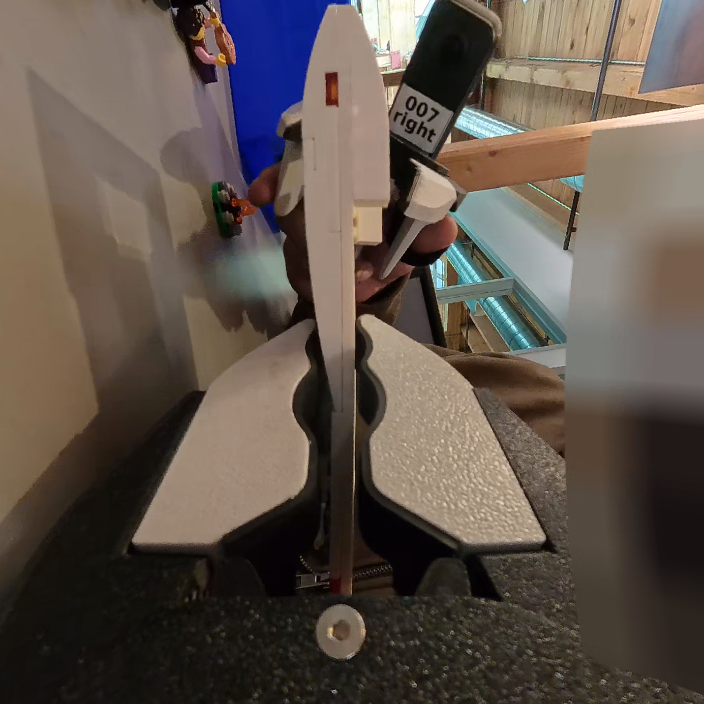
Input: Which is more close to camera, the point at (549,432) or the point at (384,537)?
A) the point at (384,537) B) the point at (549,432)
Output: A)
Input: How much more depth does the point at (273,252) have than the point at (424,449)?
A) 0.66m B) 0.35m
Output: B)
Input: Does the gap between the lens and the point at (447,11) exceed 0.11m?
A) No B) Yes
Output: B)
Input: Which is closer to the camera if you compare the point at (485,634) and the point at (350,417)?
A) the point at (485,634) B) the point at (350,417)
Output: A)
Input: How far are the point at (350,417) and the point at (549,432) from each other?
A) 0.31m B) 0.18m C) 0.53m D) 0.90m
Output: A)
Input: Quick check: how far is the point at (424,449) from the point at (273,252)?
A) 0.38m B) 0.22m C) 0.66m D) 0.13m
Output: A)
